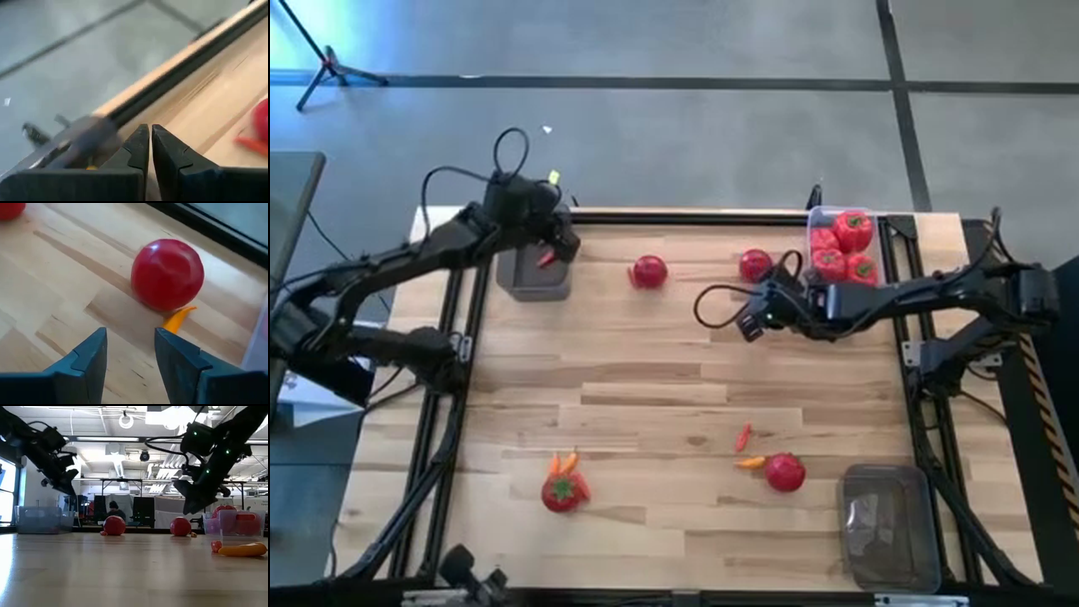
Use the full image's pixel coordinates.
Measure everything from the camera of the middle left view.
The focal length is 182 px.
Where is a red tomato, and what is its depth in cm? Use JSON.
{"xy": [167, 272], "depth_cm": 15.3}
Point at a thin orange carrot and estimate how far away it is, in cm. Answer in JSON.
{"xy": [179, 318], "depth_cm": 18.6}
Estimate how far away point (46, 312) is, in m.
0.182
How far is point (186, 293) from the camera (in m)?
0.157
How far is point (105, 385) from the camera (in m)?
0.162
